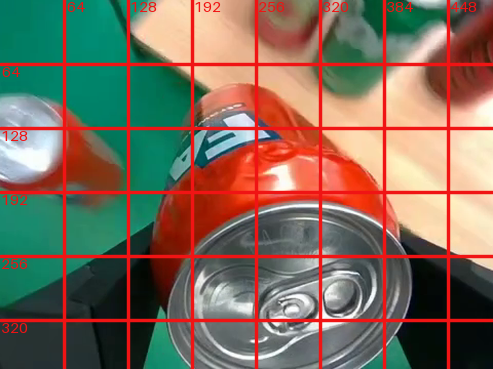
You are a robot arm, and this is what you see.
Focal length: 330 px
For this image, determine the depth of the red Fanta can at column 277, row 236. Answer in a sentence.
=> Measured from the camera, the red Fanta can at column 277, row 236 is 0.066 meters away.
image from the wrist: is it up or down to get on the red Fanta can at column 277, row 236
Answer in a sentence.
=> Seen from the hand camera, aiming at the red Fanta can at column 277, row 236 calls for a shift up.
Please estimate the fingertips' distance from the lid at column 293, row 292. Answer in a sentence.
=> The lid at column 293, row 292 sits 0.037 meters from the gripper's fingertips.
